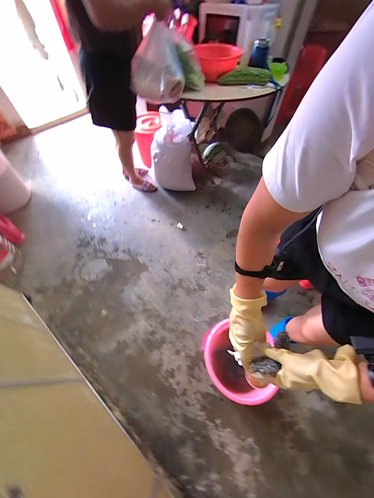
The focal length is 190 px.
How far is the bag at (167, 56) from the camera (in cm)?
91.5
